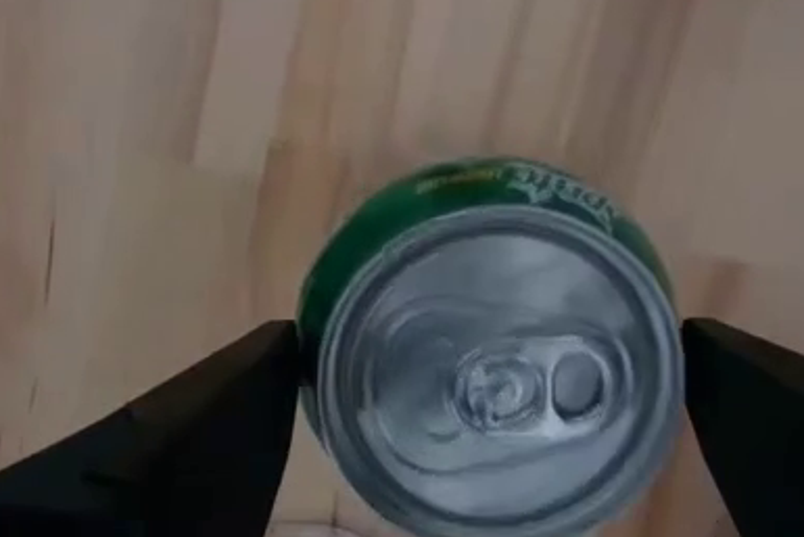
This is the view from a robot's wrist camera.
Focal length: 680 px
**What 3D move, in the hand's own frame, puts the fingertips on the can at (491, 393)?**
right: 0.0 cm, down: 0.0 cm, back: 1.2 cm

